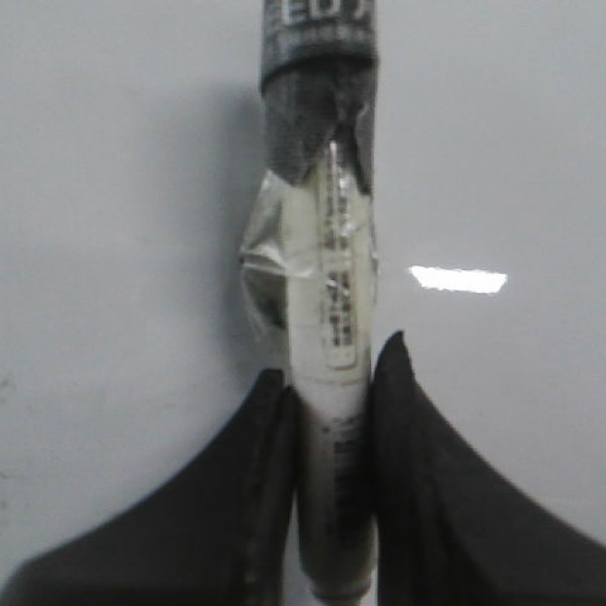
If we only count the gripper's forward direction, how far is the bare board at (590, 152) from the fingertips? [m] 0.056
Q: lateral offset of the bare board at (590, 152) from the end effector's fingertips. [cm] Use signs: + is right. 6.3
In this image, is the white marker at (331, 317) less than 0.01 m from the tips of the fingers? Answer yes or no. No.
